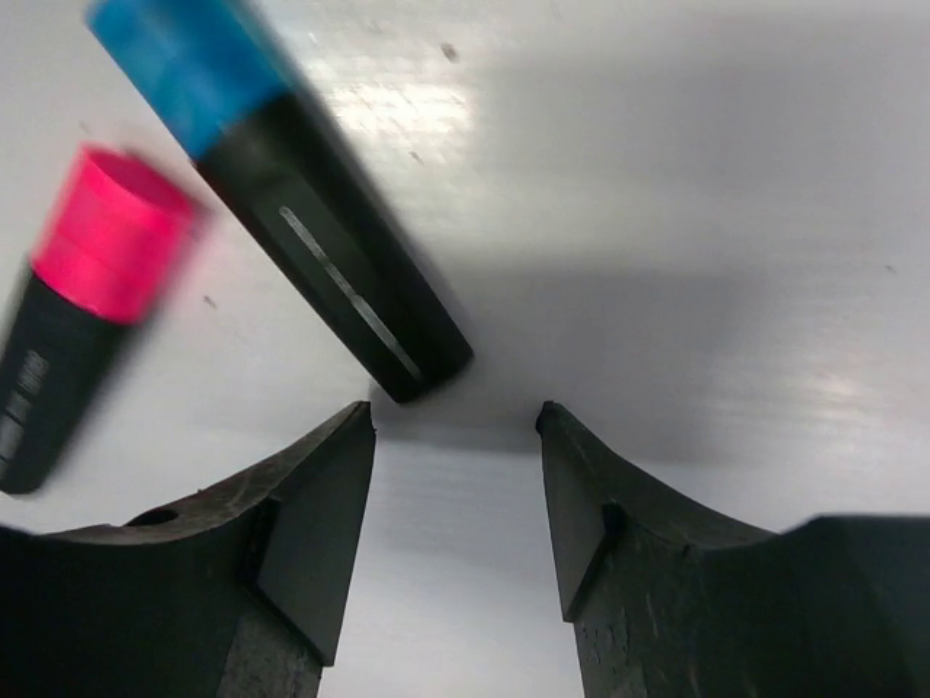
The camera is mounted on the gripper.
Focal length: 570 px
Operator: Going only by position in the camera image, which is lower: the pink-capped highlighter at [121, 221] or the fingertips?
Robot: the fingertips
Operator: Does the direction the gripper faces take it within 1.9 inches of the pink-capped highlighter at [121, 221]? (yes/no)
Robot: no
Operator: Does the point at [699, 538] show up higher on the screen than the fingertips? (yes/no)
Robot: no
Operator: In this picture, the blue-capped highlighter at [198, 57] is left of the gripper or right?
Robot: left
